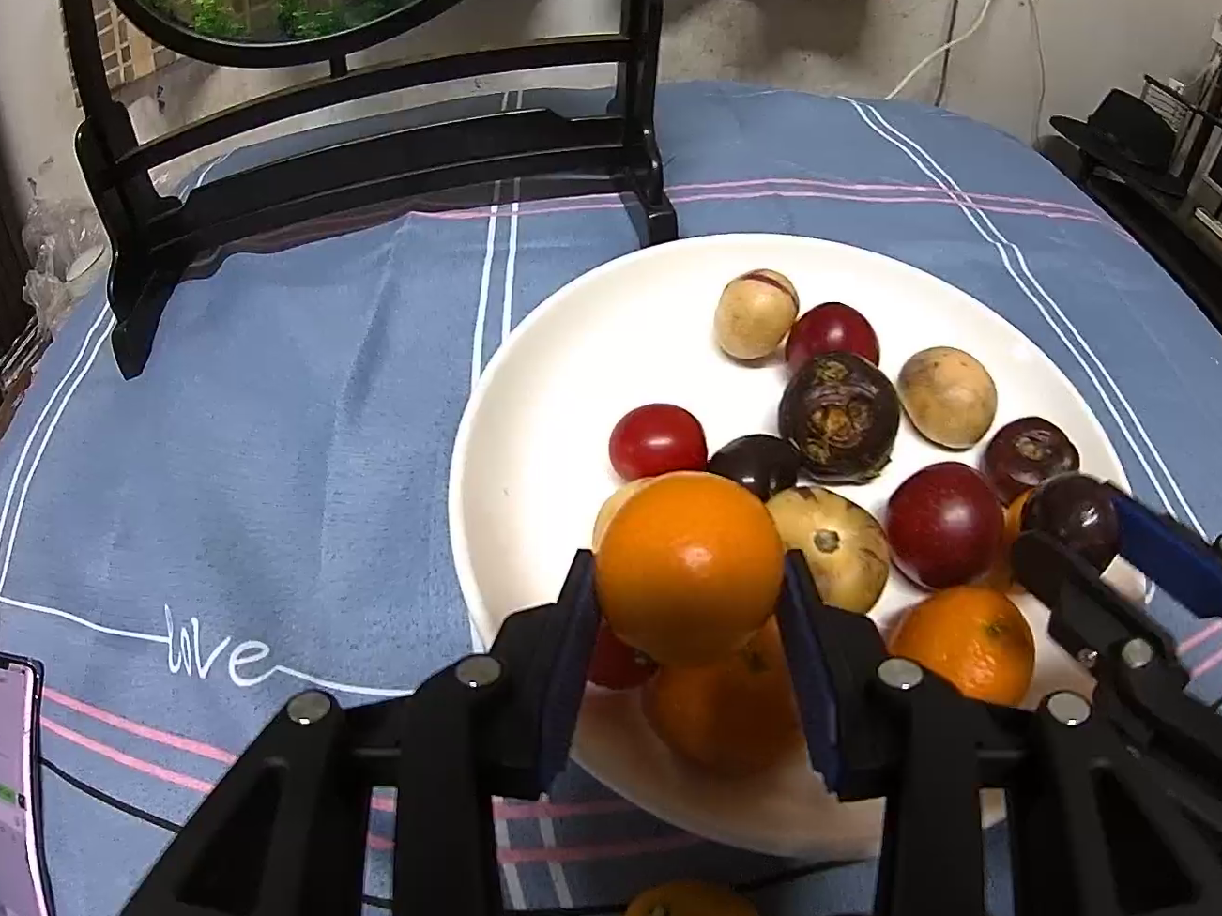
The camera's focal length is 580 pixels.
The way the white plate at (537, 404) must go, vertically in the frame, to land at the orange at (689, 568) is down.
Pushing the orange at (689, 568) to the white plate at (537, 404) moves it, in depth from the camera, farther
